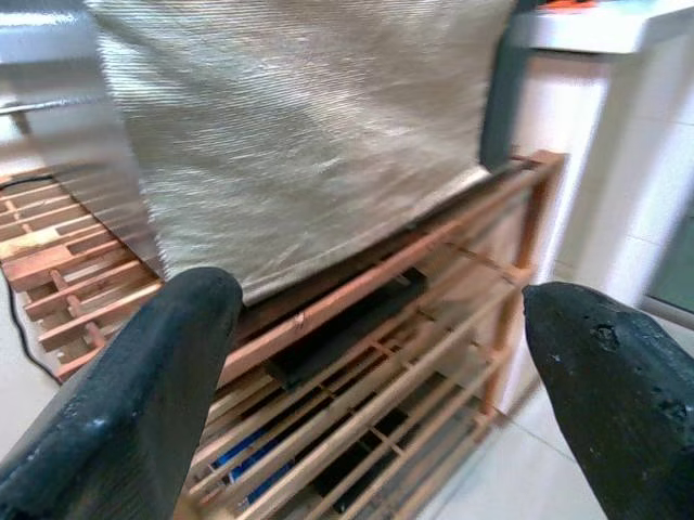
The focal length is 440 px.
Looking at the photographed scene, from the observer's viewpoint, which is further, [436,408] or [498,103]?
[436,408]

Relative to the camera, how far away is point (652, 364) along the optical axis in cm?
6.4

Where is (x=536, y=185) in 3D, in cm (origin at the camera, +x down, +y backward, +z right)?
(-9.5, -59.5, 25.2)

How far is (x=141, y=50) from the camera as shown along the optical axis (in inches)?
8.16

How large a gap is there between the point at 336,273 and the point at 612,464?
0.994 feet

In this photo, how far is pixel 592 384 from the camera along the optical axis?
7.6 centimetres

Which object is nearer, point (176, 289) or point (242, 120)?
point (176, 289)

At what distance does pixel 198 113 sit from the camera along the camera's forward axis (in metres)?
0.234

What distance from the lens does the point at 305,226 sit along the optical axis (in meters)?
0.312

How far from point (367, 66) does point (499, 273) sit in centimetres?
46.1

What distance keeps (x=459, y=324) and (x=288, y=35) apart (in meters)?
0.501

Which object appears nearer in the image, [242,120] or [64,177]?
[242,120]

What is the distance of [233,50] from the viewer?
23.5 centimetres

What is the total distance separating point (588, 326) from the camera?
75 mm

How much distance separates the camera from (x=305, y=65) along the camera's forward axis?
268 mm

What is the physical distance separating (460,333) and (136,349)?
611mm

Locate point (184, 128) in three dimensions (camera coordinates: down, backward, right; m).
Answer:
(-0.067, -0.232, -0.086)
